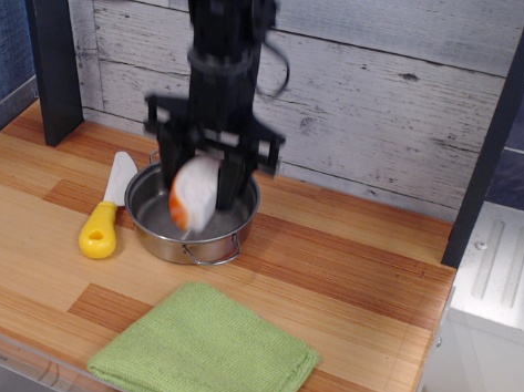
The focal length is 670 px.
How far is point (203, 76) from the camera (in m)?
0.418
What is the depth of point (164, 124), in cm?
46.1
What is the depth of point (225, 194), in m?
0.464
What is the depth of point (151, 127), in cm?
47.3
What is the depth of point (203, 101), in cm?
42.9
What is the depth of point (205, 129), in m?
0.439
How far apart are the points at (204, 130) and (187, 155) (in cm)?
5.0
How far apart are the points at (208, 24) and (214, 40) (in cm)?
0.9
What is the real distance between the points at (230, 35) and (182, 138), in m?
0.091
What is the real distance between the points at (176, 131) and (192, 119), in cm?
2.3
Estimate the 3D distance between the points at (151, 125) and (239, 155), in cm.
7.1
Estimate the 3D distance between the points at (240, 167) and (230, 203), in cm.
3.4
